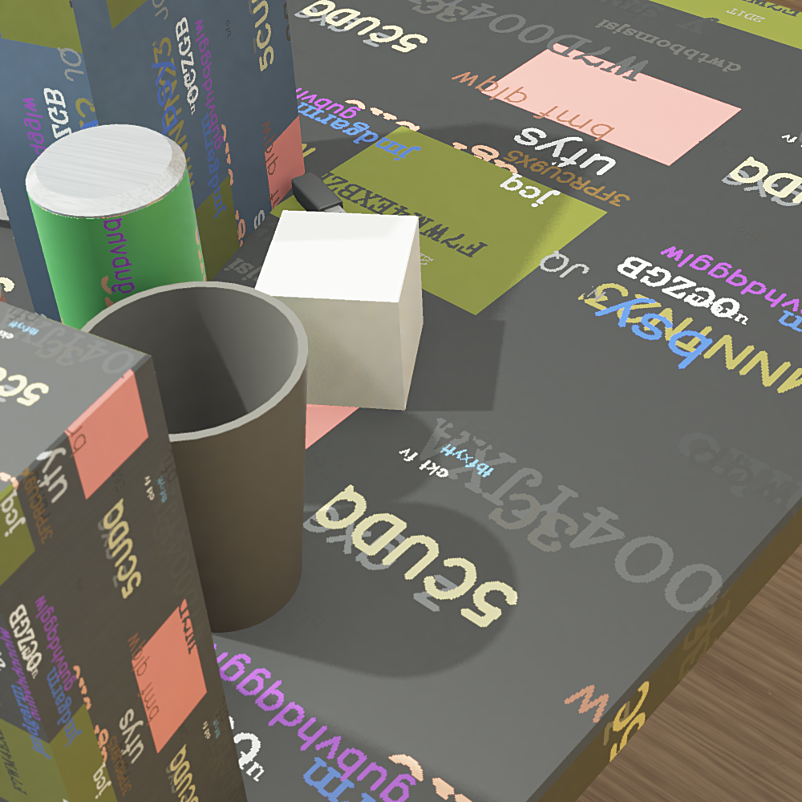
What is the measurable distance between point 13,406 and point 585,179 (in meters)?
0.435

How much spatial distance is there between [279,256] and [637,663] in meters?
0.210

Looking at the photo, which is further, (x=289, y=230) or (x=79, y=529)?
(x=289, y=230)

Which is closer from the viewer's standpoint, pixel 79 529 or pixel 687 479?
pixel 79 529

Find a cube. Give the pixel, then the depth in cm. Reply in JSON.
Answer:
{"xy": [351, 301], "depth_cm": 53.4}

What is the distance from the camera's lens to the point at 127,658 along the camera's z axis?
0.344 m

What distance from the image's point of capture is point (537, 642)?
478mm

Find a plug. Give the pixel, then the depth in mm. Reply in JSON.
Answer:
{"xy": [315, 195], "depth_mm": 667}

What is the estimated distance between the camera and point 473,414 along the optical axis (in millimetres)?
565

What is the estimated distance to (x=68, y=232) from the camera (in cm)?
45.6

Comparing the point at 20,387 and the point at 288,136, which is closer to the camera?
the point at 20,387

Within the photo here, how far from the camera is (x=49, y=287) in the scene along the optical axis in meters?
0.601

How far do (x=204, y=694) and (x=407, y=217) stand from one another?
0.810 ft

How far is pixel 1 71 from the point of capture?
0.531 m

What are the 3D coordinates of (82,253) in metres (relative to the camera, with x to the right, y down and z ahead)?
(-0.104, -0.048, 0.461)

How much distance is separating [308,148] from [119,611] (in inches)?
16.68

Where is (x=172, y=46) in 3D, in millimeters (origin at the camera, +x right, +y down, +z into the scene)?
(-91, -141, 561)

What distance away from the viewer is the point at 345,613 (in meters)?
0.492

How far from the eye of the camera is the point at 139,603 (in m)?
0.341
